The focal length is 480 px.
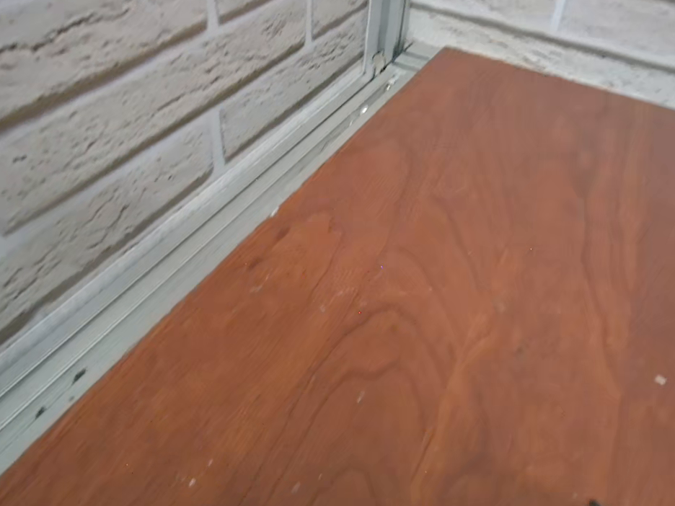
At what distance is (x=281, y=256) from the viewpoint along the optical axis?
0.253 metres

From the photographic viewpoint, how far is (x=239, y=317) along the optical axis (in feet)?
0.736

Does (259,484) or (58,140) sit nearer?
(259,484)

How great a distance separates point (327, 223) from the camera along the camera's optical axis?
0.276 m

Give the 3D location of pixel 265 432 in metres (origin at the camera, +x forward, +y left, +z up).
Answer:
(0.186, 0.028, -0.064)

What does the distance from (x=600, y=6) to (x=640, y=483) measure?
38.5 cm

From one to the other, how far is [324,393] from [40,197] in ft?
0.542

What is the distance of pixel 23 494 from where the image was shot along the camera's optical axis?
0.542 feet

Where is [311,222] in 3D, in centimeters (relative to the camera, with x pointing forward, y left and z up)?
(27.5, 1.5, 1.6)

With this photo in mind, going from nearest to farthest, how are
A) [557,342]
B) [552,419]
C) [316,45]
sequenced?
[552,419]
[557,342]
[316,45]

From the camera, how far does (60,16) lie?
0.214 meters

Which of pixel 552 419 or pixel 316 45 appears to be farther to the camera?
pixel 316 45

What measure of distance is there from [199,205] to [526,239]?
0.218 m

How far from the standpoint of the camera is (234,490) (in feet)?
0.558

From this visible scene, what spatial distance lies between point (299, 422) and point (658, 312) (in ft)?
0.611

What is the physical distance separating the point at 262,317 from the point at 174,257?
115 mm

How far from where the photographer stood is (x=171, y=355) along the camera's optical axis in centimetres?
20.8

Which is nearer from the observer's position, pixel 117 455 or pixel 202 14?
pixel 117 455

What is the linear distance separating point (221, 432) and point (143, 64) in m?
0.187

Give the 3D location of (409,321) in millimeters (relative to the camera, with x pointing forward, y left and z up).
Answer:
(229, -34, -30)

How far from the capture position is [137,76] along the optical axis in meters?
0.262

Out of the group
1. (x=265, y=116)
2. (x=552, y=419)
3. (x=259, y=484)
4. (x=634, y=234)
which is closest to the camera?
(x=259, y=484)

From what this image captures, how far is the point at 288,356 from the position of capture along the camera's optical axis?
0.694 ft
